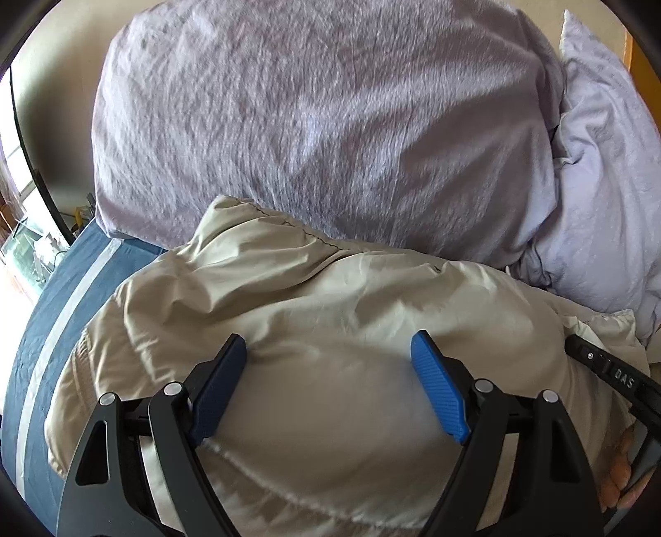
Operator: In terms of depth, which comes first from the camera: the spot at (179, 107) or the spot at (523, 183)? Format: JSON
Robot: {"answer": "spot at (179, 107)"}
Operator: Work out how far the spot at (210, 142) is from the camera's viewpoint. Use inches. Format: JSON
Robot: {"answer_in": 6.9}
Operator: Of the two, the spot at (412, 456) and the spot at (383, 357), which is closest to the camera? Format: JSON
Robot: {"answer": "spot at (412, 456)"}
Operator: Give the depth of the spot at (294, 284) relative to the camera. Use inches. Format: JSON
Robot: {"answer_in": 5.5}
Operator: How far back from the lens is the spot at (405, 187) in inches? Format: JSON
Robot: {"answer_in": 7.1}
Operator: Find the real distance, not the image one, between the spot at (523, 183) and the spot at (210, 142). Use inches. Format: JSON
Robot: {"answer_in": 11.4}
